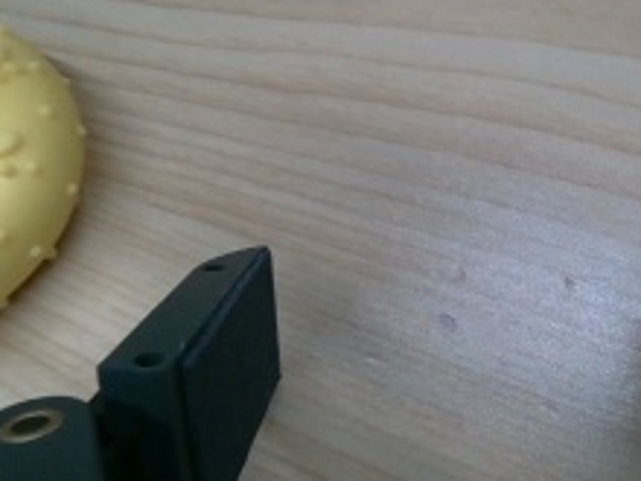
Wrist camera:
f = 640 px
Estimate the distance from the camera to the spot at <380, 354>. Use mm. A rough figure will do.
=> roughly 107 millimeters
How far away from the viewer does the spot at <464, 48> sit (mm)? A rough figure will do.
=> roughly 132 millimeters
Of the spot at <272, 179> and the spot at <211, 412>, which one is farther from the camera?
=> the spot at <272, 179>
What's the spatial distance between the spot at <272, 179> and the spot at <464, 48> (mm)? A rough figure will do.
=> roughly 49 millimeters
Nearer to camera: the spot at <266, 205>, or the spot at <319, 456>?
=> the spot at <319, 456>
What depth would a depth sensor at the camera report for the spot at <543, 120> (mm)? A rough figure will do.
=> roughly 121 millimeters
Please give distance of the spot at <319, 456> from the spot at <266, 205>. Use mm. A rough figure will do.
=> roughly 47 millimeters
